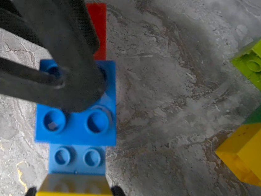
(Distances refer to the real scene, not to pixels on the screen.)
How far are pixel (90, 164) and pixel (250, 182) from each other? approx 0.172m
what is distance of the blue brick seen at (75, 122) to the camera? I'd say 0.089m.
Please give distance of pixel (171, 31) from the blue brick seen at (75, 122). approx 0.189m
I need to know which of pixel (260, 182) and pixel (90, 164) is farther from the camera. The more distant is pixel (260, 182).
